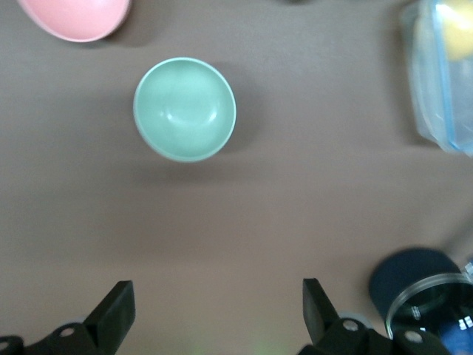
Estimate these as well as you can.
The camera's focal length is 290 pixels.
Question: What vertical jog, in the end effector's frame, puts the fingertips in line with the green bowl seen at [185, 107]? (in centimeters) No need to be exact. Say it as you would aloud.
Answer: thirteen centimetres up

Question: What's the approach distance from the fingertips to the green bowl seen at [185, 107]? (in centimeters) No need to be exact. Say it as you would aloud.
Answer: twenty-eight centimetres

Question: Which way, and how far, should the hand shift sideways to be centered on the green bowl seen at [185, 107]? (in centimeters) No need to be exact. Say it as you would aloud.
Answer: seven centimetres to the left

